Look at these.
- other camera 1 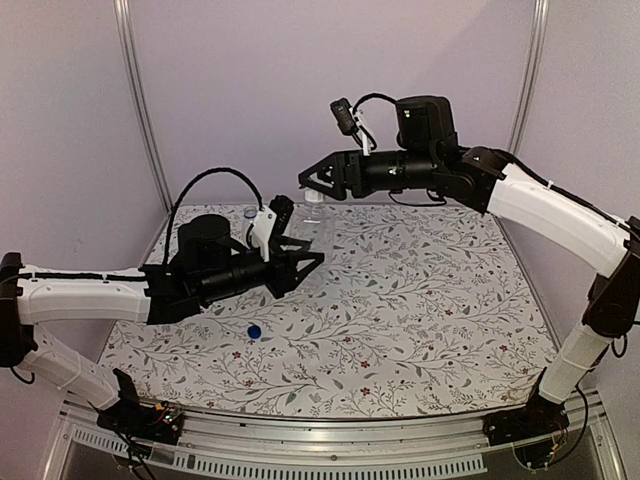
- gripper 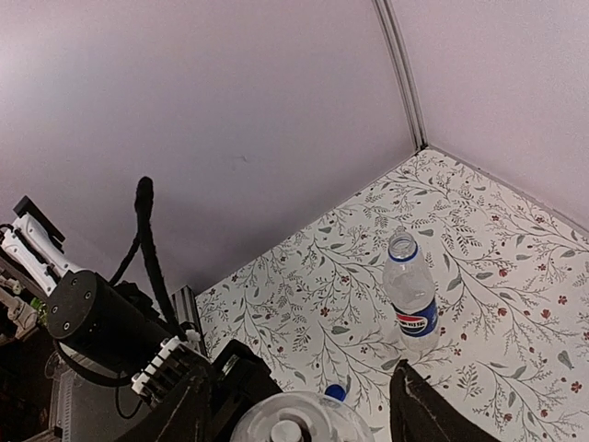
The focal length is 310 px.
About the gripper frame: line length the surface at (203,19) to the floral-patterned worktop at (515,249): 70.2 cm
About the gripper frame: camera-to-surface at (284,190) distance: 73.5 cm
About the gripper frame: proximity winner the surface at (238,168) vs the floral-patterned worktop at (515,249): The floral-patterned worktop at (515,249)
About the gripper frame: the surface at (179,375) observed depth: 11.8 cm
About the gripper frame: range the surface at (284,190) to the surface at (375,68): 36.3 cm
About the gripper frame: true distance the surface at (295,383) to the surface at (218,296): 29.5 cm
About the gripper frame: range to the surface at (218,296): 68.3 cm
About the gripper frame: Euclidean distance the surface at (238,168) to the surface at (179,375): 58.0 cm
